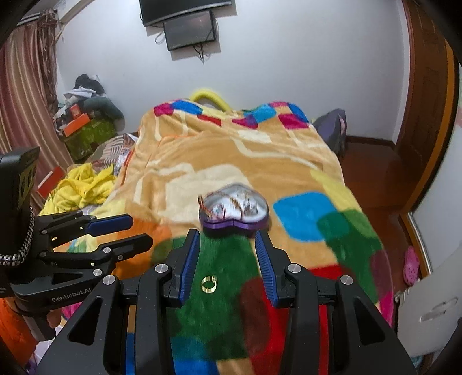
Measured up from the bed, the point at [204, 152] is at 1.9 centimetres.
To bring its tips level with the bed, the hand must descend 10.0 centimetres.
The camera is 21.2 centimetres above the bed.
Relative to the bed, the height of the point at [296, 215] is 0.0 centimetres.
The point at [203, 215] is 2.8 centimetres above the bed.
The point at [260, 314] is 0.0 centimetres above the bed.
